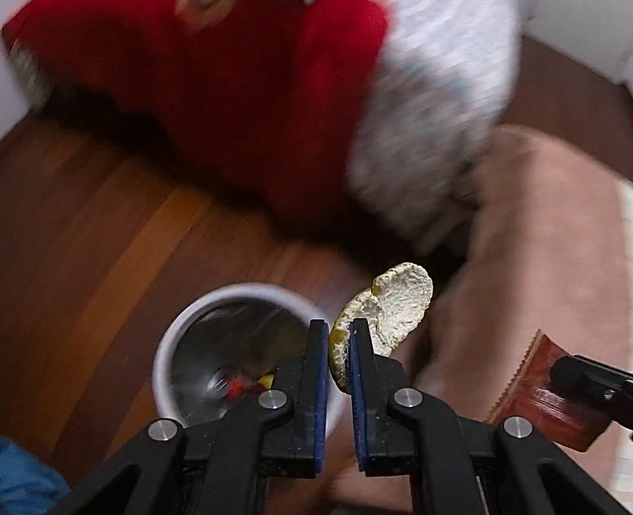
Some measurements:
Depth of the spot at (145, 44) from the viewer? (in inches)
25.2 inches
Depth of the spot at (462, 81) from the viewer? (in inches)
18.8 inches
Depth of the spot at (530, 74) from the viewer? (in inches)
57.8 inches
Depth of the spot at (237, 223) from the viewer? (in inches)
35.1 inches
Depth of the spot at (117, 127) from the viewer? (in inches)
42.0 inches
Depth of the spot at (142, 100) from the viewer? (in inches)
31.4 inches
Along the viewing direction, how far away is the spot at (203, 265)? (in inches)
32.7 inches
